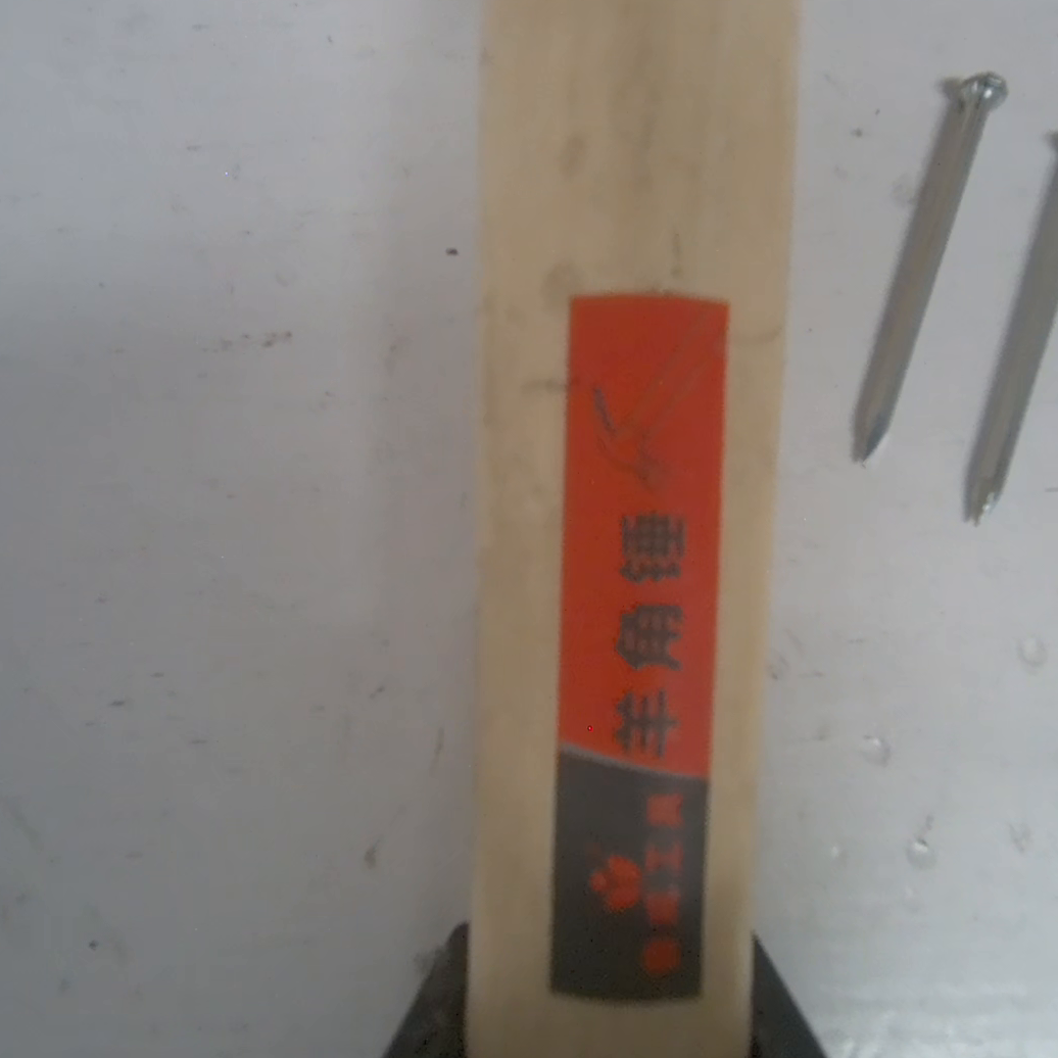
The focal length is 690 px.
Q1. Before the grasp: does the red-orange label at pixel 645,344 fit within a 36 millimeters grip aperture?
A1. yes

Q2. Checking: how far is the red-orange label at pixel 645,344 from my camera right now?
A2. approx. 64 millimeters

